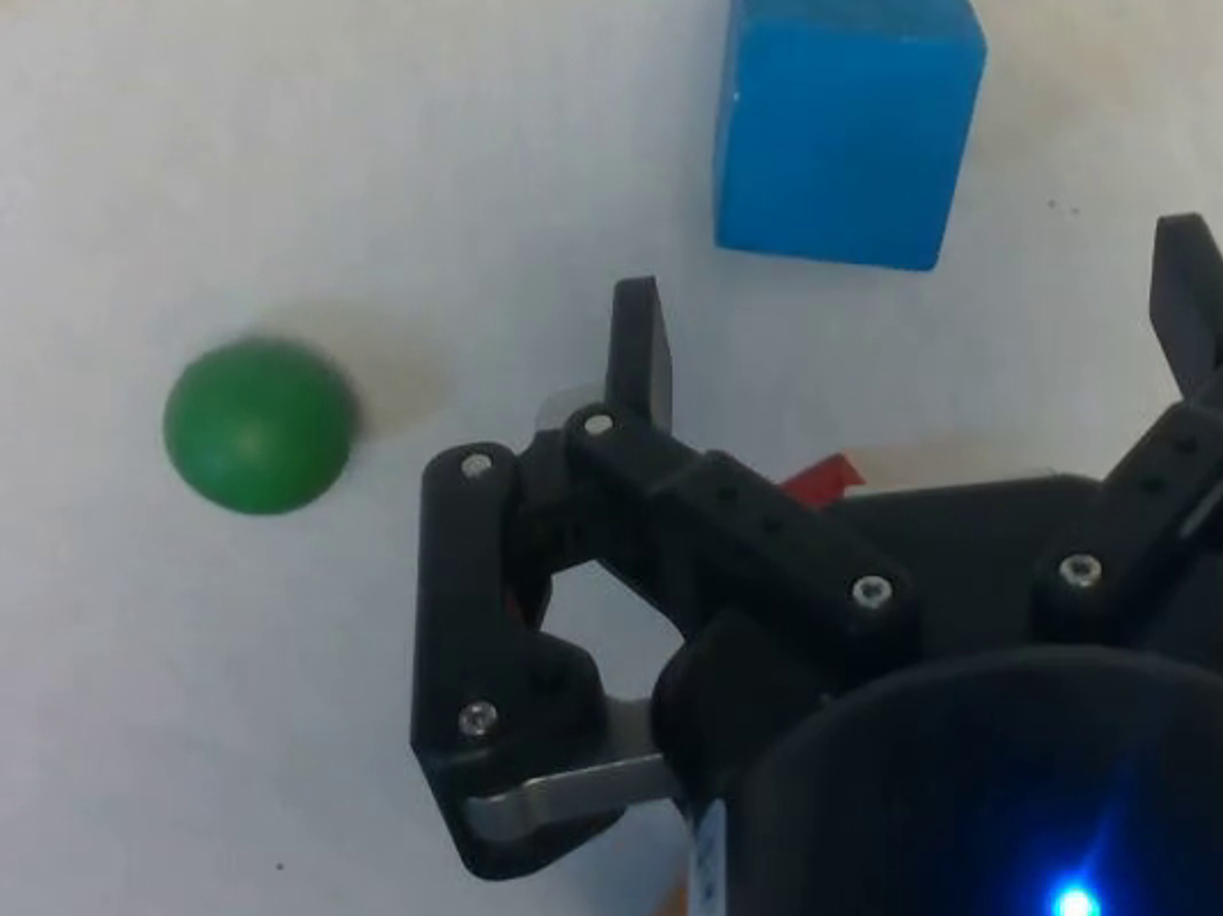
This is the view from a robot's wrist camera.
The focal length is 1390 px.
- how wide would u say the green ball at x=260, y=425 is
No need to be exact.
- ~0.05m.
